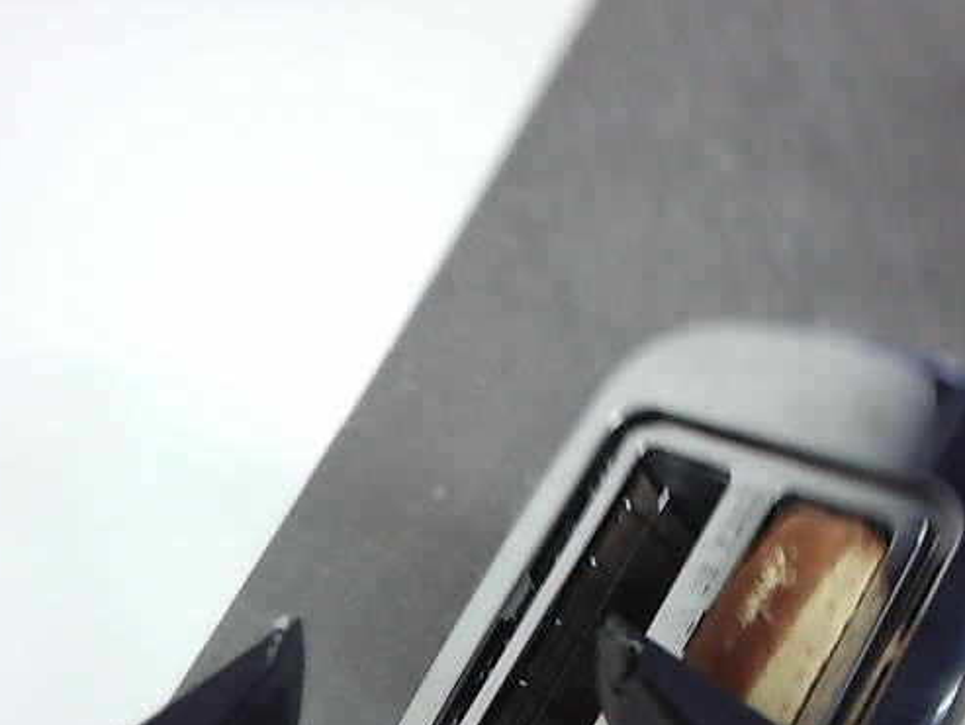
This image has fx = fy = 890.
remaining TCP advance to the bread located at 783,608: 12.3 cm
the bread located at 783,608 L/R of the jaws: right
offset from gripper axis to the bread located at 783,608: right by 10.0 cm, down by 6.2 cm
